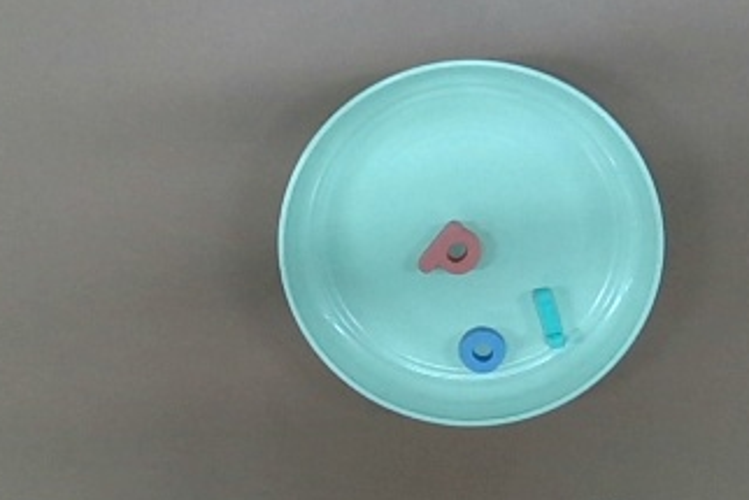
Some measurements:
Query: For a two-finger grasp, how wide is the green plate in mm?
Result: 198
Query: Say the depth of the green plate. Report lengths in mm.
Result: 474
